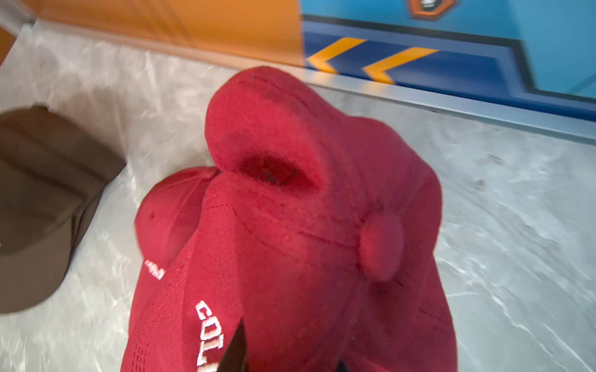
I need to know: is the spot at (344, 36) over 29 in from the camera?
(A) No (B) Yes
(A) No

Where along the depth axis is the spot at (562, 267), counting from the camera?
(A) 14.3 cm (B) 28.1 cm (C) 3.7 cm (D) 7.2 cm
(B) 28.1 cm

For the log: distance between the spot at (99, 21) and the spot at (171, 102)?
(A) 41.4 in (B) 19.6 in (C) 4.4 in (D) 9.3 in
(D) 9.3 in

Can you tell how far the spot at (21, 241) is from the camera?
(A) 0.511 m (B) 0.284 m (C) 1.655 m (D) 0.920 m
(B) 0.284 m

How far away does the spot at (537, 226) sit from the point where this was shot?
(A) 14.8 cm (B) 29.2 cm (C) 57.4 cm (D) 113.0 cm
(B) 29.2 cm

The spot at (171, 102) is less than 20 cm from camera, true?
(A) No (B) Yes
(A) No

